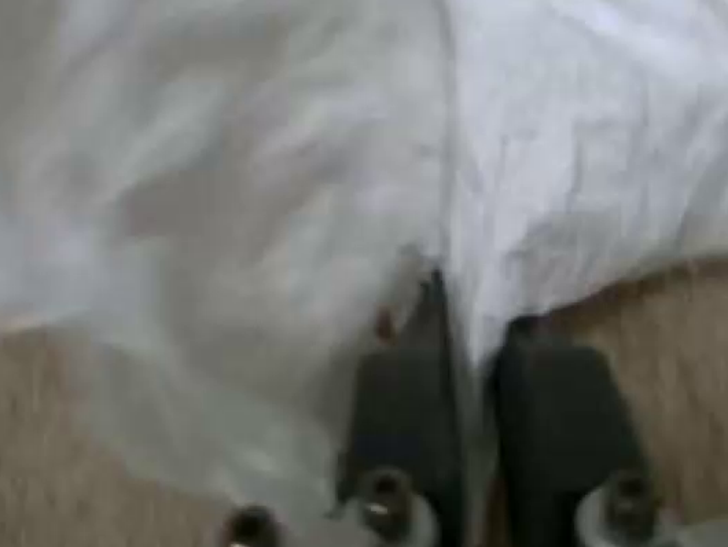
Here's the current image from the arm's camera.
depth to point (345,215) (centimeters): 13
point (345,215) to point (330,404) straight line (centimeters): 3
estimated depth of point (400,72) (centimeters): 14
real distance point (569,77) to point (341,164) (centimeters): 5
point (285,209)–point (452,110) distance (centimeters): 4
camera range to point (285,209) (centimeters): 13
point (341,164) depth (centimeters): 14
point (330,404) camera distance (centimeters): 13
